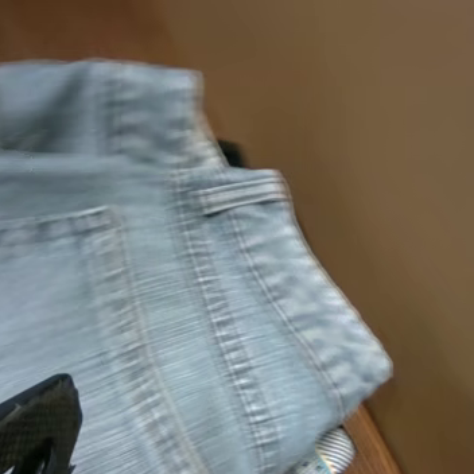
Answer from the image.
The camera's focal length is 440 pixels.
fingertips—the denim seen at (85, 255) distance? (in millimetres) The gap between the jaw tips and the denim seen at (85, 255) is about 131 mm.
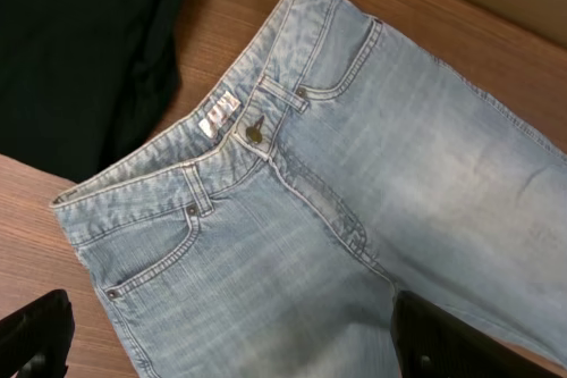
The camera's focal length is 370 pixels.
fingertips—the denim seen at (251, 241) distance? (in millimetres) The gap between the jaw tips and the denim seen at (251, 241) is about 244 mm.
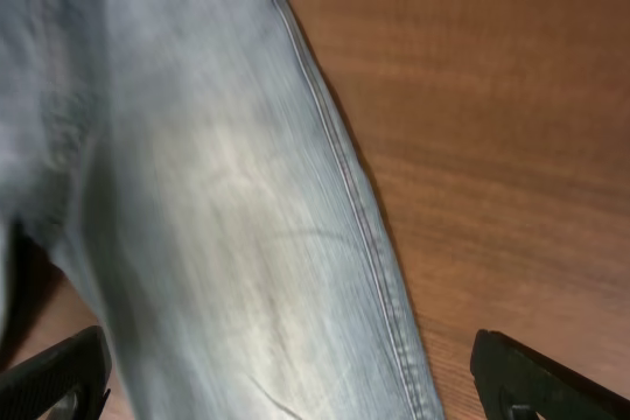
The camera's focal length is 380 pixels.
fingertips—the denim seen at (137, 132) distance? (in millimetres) The gap between the jaw tips and the denim seen at (137, 132) is about 277 mm.
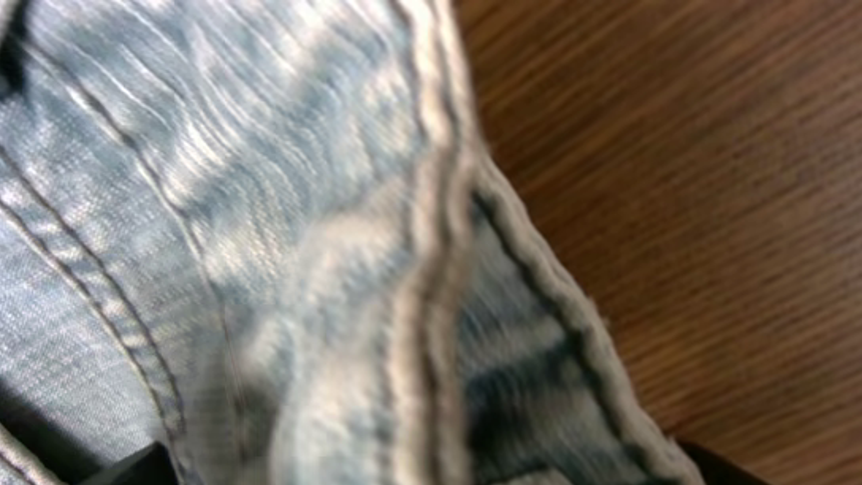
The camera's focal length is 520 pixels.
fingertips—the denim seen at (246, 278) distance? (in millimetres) The gap between the jaw tips and the denim seen at (246, 278) is about 48 mm.
